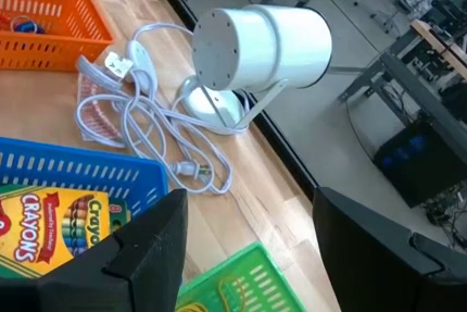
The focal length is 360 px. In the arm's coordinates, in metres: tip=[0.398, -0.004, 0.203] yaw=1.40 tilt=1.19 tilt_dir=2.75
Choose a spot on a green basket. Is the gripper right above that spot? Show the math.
Green basket: at (234, 291)
Where the gripper would land: below the picture
Error right in the picture ≈ 0.113 m
Error up in the picture ≈ 0.075 m
Picture right, in the arm's axes = (cos(yaw), sin(yaw)) = (cos(1.40), sin(1.40)) = (0.170, 0.985)
Picture up, in the arm's axes = (-sin(yaw), cos(yaw)) = (-0.985, 0.170)
Move = error right * picture right + error up * picture up = 0.113 * (0.170, 0.985) + 0.075 * (-0.985, 0.170) = (-0.055, 0.124) m
Goal = tip + move = (0.398, -0.004) + (-0.055, 0.124) = (0.343, 0.120) m
Length of the move = sqrt((-0.055)^2 + 0.124^2) = 0.136 m
Lined up (within 0.02 m)? 0.136 >= 0.02, so no
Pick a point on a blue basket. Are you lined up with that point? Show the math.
Blue basket: at (42, 189)
Where the gripper would land: below the picture
Error right in the picture ≈ -0.074 m
Error up in the picture ≈ 0.102 m
Picture right, in the arm's axes = (cos(yaw), sin(yaw)) = (cos(1.40), sin(1.40)) = (0.170, 0.985)
Picture up, in the arm's axes = (-sin(yaw), cos(yaw)) = (-0.985, 0.170)
Move = error right * picture right + error up * picture up = -0.074 * (0.170, 0.985) + 0.102 * (-0.985, 0.170) = (-0.113, -0.056) m
Goal = tip + move = (0.398, -0.004) + (-0.113, -0.056) = (0.285, -0.060) m
Length of the move = sqrt((-0.113)^2 + (-0.056)^2) = 0.126 m
Lined up (within 0.02 m)? 0.126 >= 0.02, so no
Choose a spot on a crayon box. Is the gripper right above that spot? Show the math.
Crayon box: at (26, 221)
Where the gripper would land: below the picture
Error right in the picture ≈ -0.076 m
Error up in the picture ≈ 0.073 m
Picture right, in the arm's axes = (cos(yaw), sin(yaw)) = (cos(1.40), sin(1.40)) = (0.170, 0.985)
Picture up, in the arm's axes = (-sin(yaw), cos(yaw)) = (-0.985, 0.170)
Move = error right * picture right + error up * picture up = -0.076 * (0.170, 0.985) + 0.073 * (-0.985, 0.170) = (-0.085, -0.062) m
Goal = tip + move = (0.398, -0.004) + (-0.085, -0.062) = (0.313, -0.066) m
Length of the move = sqrt((-0.085)^2 + (-0.062)^2) = 0.105 m
Lined up (within 0.02 m)? 0.105 >= 0.02, so no
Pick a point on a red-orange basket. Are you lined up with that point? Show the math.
Red-orange basket: at (16, 14)
Where the gripper would land: below the picture
Error right in the picture ≈ -0.178 m
Error up in the picture ≈ 0.326 m
Picture right, in the arm's axes = (cos(yaw), sin(yaw)) = (cos(1.40), sin(1.40)) = (0.170, 0.985)
Picture up, in the arm's axes = (-sin(yaw), cos(yaw)) = (-0.985, 0.170)
Move = error right * picture right + error up * picture up = -0.178 * (0.170, 0.985) + 0.326 * (-0.985, 0.170) = (-0.351, -0.120) m
Goal = tip + move = (0.398, -0.004) + (-0.351, -0.120) = (0.047, -0.124) m
Length of the move = sqrt((-0.351)^2 + (-0.120)^2) = 0.371 m
Lined up (within 0.02 m)? 0.371 >= 0.02, so no
